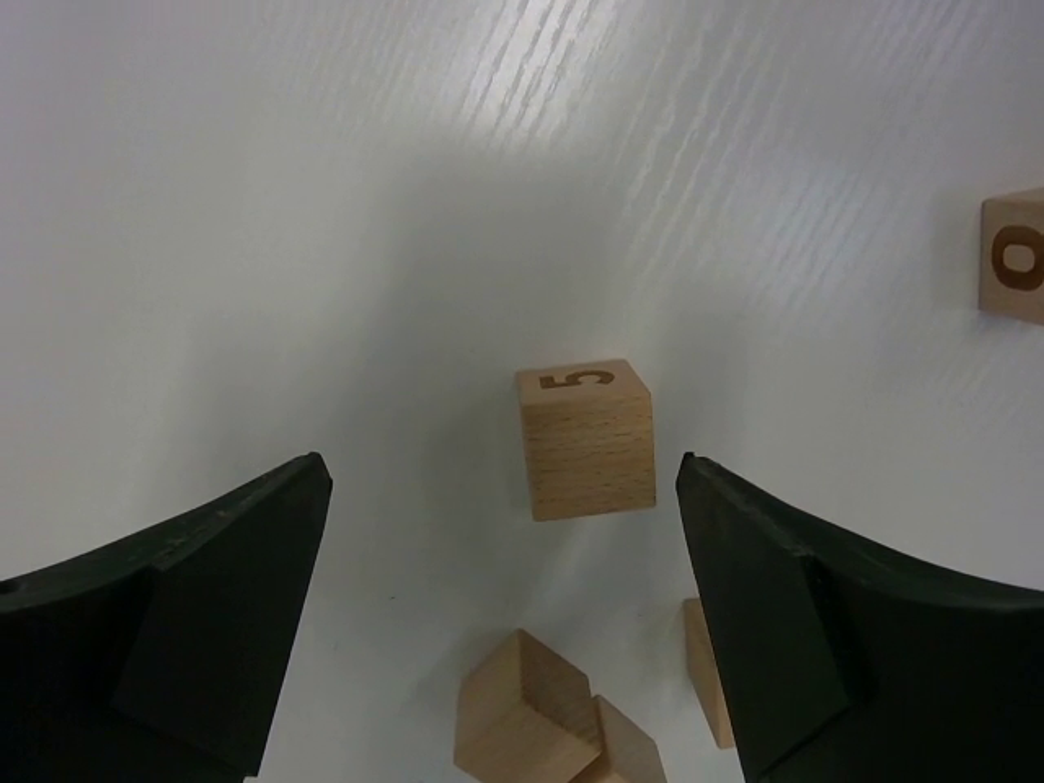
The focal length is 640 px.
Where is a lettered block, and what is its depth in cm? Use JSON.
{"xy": [628, 759], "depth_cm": 19.0}
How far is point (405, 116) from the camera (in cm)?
14.8
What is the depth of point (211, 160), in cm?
14.9
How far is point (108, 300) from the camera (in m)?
0.157
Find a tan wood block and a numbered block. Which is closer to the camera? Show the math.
Tan wood block: pixel (527, 721), depth: about 17.0 cm
Numbered block: pixel (584, 411), depth: about 14.5 cm
Depths: 14.5 < 17.0
Answer: numbered block
